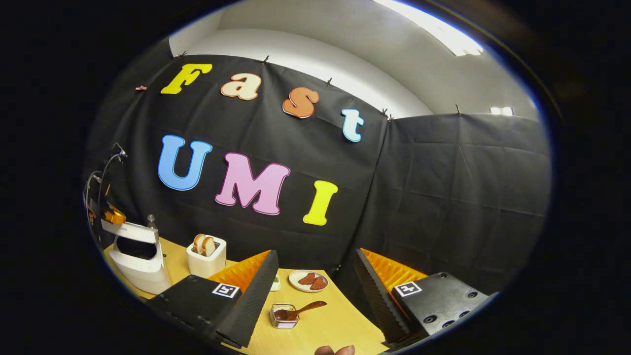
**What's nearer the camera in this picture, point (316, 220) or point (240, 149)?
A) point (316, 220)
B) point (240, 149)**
B) point (240, 149)

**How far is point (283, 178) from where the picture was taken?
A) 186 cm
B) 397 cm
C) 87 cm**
C) 87 cm

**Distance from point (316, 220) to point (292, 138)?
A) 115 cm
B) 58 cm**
B) 58 cm

